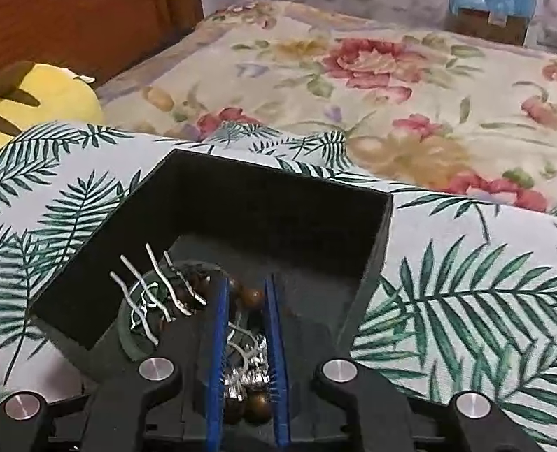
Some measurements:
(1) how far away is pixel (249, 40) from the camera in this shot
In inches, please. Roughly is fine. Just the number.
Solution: 44
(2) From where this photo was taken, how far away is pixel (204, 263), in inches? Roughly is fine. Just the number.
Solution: 10
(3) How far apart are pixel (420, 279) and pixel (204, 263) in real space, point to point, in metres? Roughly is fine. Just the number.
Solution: 0.12
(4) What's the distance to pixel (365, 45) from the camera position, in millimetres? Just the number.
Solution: 1104
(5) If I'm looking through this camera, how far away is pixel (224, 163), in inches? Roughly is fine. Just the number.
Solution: 9
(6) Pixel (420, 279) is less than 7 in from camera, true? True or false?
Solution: false
